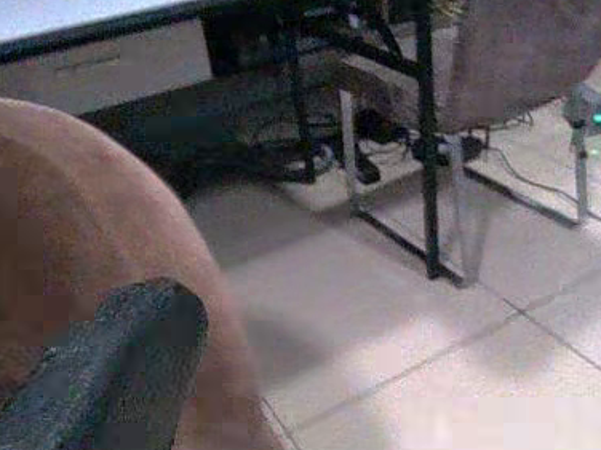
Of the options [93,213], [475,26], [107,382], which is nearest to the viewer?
[107,382]

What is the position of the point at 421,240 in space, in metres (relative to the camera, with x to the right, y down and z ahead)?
(0.290, 0.038, 1.546)

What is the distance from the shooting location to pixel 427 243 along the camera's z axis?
1.380m

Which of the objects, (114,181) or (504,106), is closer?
(114,181)

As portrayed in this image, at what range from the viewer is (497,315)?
1.297m

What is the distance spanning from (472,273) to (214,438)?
0.940 m

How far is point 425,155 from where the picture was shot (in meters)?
1.256

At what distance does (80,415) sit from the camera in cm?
6.5

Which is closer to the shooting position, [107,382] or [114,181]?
[107,382]

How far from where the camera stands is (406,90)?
1240 mm

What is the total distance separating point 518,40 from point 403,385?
0.644m

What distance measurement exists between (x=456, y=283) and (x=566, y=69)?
48.7 cm

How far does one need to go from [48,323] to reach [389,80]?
88.3cm

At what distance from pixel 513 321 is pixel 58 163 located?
95.0 cm

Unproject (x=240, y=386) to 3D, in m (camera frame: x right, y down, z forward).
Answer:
(-0.052, 0.142, 0.568)

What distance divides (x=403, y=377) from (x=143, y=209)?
0.757 m

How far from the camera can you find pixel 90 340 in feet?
0.261

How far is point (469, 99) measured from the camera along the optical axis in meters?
1.139

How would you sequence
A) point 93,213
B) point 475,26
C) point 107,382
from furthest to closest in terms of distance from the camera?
point 475,26, point 93,213, point 107,382

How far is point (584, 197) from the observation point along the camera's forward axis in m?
1.439

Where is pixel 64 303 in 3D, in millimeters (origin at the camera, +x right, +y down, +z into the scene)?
(-203, 70, 580)

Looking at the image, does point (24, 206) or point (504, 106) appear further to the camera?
point (504, 106)

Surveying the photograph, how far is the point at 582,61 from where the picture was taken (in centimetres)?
121.3
